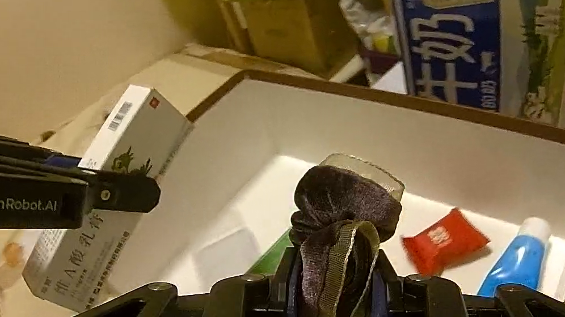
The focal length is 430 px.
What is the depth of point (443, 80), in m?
0.381
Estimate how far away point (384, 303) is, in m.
0.096
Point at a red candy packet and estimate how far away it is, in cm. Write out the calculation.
Pixel: (443, 245)
Endpoints: (411, 260), (473, 226)
Span in the image = sqrt((473 - 411)^2 + (260 - 226)^2) = 71 px
Actual span ≈ 5.9 cm
Depth = focal length * actual span / span in the image = 430 * 5.9 / 71 = 35.7 cm
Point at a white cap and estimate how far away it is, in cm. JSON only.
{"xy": [534, 227], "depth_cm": 31.6}
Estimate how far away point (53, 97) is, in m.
1.325
